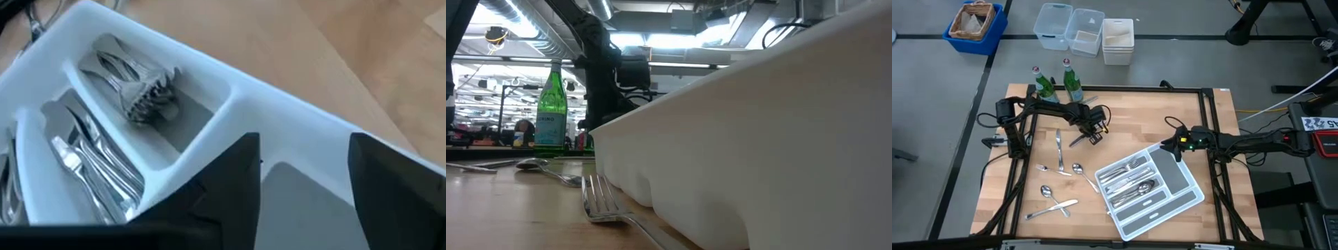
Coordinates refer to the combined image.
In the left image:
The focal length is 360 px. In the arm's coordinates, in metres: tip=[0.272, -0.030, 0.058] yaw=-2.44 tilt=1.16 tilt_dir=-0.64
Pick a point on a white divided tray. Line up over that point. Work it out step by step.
White divided tray: at (251, 101)
Going straight down, the gripper lands at: (373, 230)
Gap right in the picture: about -0.036 m
Gap up in the picture: about 0.051 m
Picture right, in the arm's axes = (cos(yaw), sin(yaw)) = (cos(-2.44), sin(-2.44)) = (-0.764, -0.645)
Picture up, in the arm's axes = (-sin(yaw), cos(yaw)) = (0.645, -0.764)
Move = gap right * picture right + gap up * picture up = -0.036 * (-0.764, -0.645) + 0.051 * (0.645, -0.764) = (0.060, -0.016) m
Goal = tip + move = (0.272, -0.030) + (0.060, -0.016) = (0.332, -0.046) m
Distance to move = sqrt(0.060^2 + (-0.016)^2) = 0.062 m
Lined up before the move (within 0.02 m)? 0.062 >= 0.02, so no
